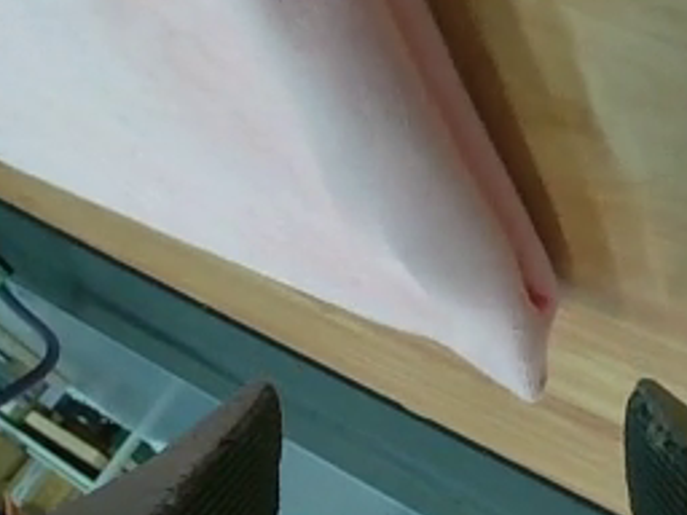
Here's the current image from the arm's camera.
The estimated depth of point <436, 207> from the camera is 13.7 centimetres.
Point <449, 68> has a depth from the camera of 12.7 centimetres.
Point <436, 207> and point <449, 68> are 2.0 centimetres apart.
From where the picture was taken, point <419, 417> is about 31.0 centimetres away.
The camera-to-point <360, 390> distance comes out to 32.2 centimetres.
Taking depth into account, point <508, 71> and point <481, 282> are 3.5 centimetres apart.
